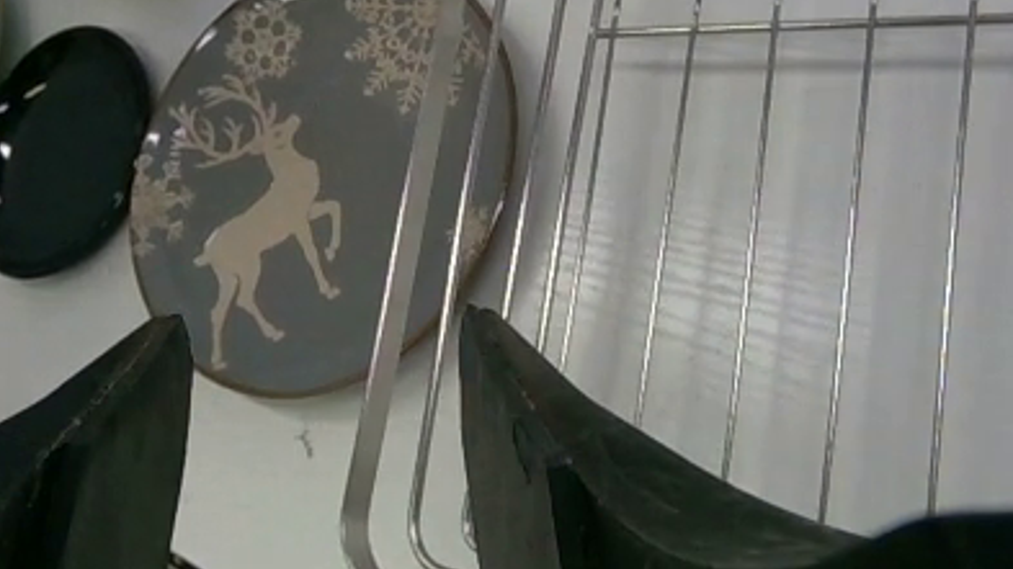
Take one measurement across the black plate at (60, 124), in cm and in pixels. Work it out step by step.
Real size ≈ 14.7 cm
Edge pixels: (24, 277), (84, 29)
Size in pixels = √((84 − 24)² + (277 − 29)²) = 255 px
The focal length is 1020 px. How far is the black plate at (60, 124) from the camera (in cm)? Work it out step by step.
Depth = focal length × real size ÷ size in pixels = 1020 × 14.7 ÷ 255 = 58.8 cm
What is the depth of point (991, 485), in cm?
30.6
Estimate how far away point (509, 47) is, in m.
0.446
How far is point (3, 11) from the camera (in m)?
0.666
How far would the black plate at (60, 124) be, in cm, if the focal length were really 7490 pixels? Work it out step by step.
Depth = focal length × real size ÷ size in pixels = 7490 × 14.7 ÷ 255 = 431.8 cm
